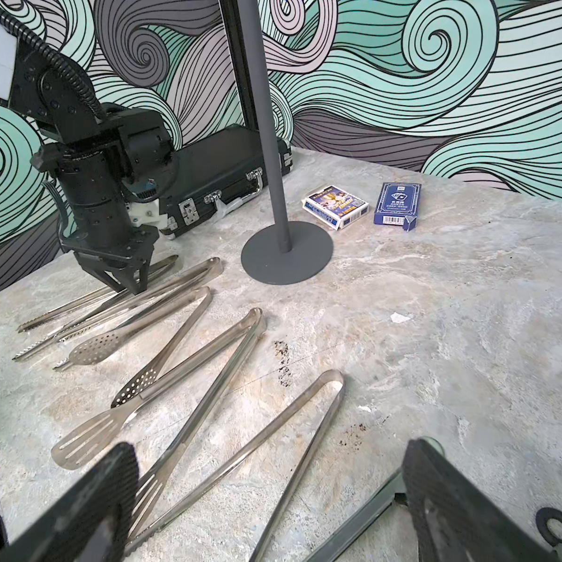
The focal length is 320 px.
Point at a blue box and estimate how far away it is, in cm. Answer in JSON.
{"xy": [397, 202], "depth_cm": 51.2}
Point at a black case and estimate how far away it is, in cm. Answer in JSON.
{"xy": [219, 165], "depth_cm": 61.4}
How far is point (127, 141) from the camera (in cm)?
34.6
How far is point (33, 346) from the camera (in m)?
0.45
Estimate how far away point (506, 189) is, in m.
0.52
